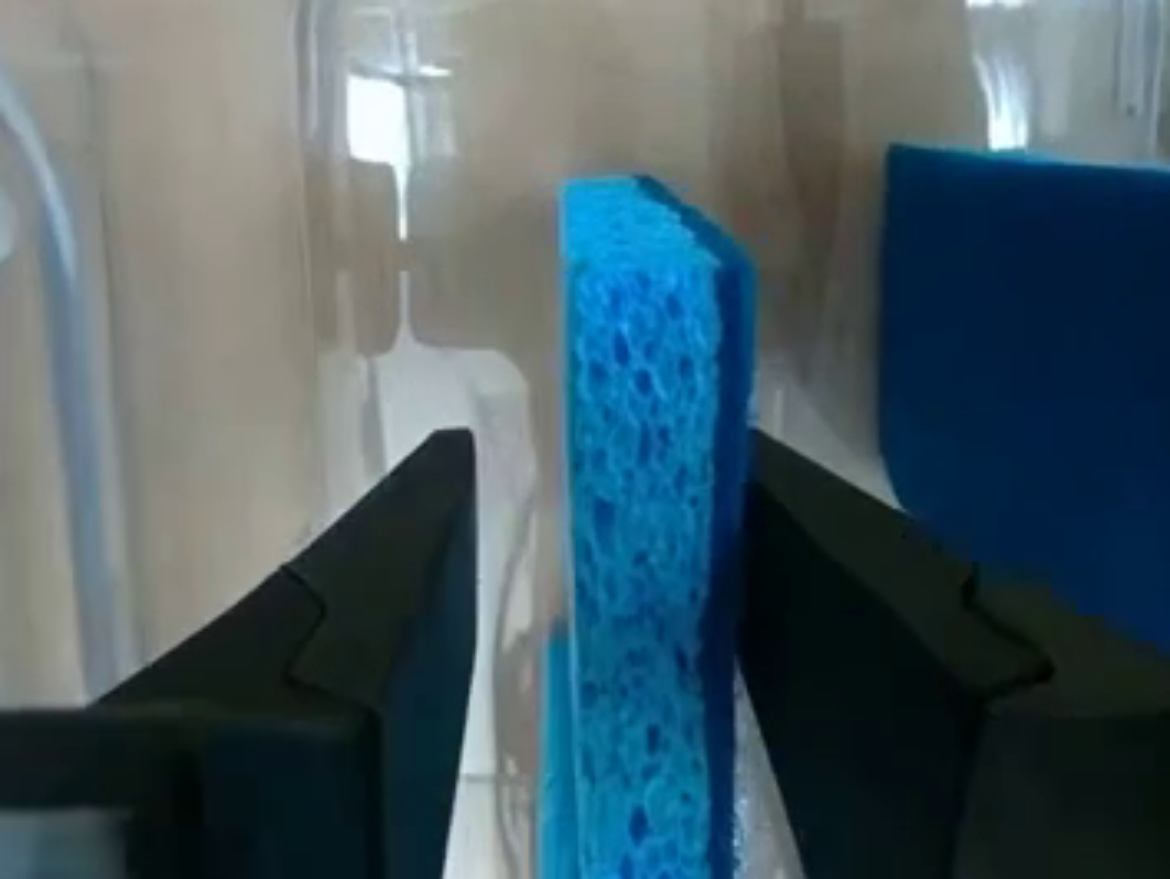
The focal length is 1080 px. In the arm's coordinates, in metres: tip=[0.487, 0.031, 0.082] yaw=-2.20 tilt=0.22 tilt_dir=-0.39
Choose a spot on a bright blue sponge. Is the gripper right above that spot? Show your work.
Bright blue sponge: at (646, 510)
Where the gripper would land: (621, 486)
Error right in the picture: about 0.001 m
Error up in the picture: about 0.004 m
Picture right, in the arm's axes = (cos(yaw), sin(yaw)) = (cos(-2.20), sin(-2.20)) = (-0.589, -0.808)
Picture up, in the arm's axes = (-sin(yaw), cos(yaw)) = (0.808, -0.589)
Move = error right * picture right + error up * picture up = 0.001 * (-0.589, -0.808) + 0.004 * (0.808, -0.589) = (0.003, -0.003) m
Goal = tip + move = (0.487, 0.031) + (0.003, -0.003) = (0.490, 0.028) m
Length of the move = sqrt(0.003^2 + (-0.003)^2) = 0.004 m
Lined up (within 0.02 m)? 0.004 < 0.02, so yes
